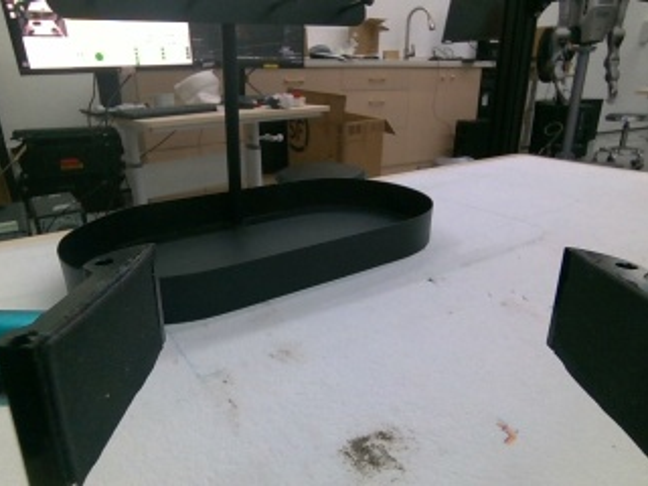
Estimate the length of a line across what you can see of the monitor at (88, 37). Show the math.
Real span ≈ 59.4 cm
Edge pixels: (11, 37), (189, 37)
Span in the image = 189 - 11 = 178 px
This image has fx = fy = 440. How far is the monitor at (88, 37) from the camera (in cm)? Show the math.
Distance from the camera = focal length * real span / span in the image = 440 * 59.4 / 178 = 146.8 cm
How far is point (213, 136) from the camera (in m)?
2.066
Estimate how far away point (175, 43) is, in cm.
168.4
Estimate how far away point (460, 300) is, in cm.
28.1
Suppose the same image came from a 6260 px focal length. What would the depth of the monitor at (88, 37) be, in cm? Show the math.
Distance from the camera = focal length * real span / span in the image = 6260 * 59.4 / 178 = 2089.0 cm
